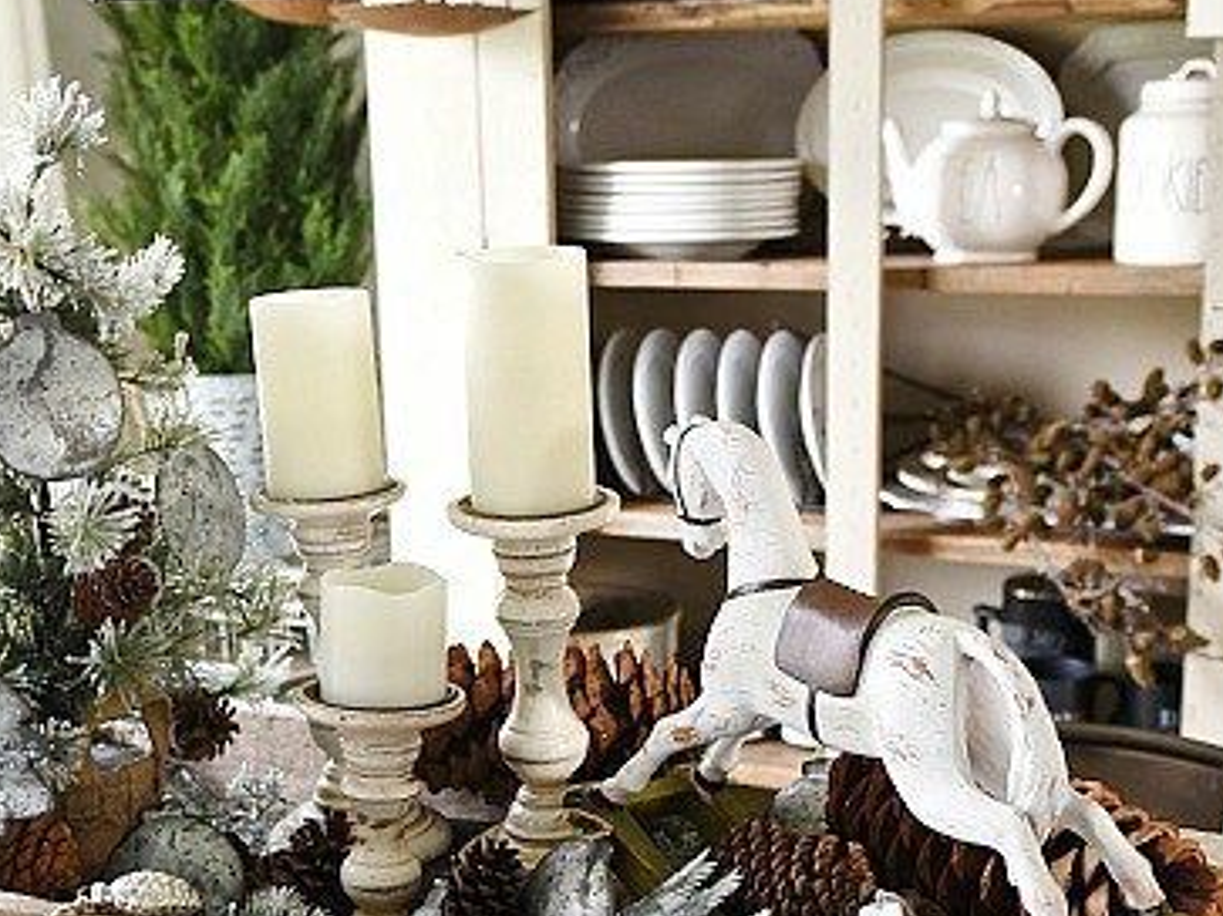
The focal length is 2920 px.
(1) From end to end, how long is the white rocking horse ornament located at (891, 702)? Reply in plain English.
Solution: Probably 0.33m.
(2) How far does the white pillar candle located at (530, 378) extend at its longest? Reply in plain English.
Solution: 0.16m or so.
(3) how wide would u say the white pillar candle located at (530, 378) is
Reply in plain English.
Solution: About 0.07m, judging by the image.
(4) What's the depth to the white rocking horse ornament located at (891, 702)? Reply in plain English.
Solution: That's 1.49m.
